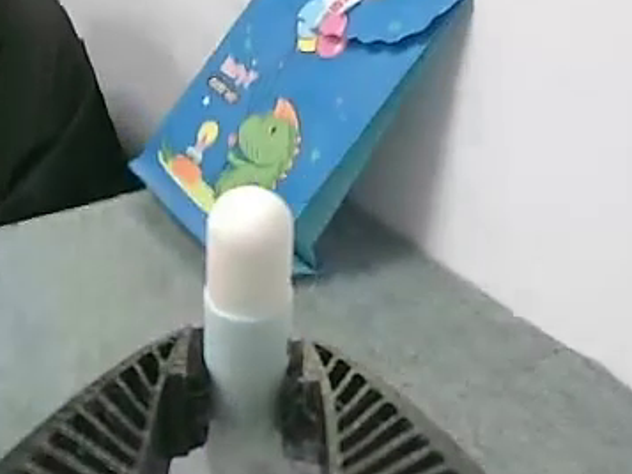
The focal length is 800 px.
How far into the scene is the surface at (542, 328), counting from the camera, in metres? The camera is 0.589 metres from the surface at (542, 328).
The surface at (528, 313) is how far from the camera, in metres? Its depth is about 0.596 metres.
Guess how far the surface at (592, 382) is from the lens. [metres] 0.542 metres from the camera.
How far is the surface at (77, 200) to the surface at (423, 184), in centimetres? About 34.7 centimetres, straight-line.
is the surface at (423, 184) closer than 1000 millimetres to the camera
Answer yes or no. yes
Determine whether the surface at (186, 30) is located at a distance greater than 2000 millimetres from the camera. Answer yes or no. no
